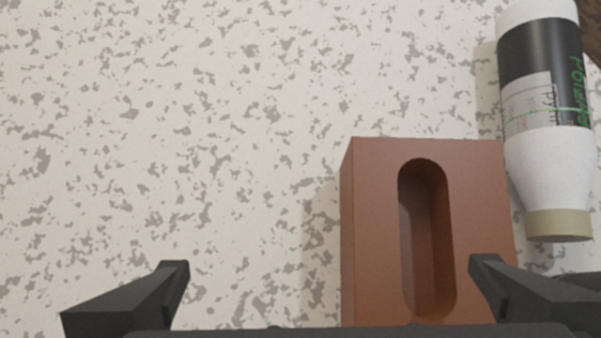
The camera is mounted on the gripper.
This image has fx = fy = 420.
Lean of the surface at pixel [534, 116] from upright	46°
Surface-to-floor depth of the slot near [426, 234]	28 millimetres
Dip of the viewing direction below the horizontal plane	73°
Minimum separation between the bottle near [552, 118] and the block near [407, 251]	20 millimetres
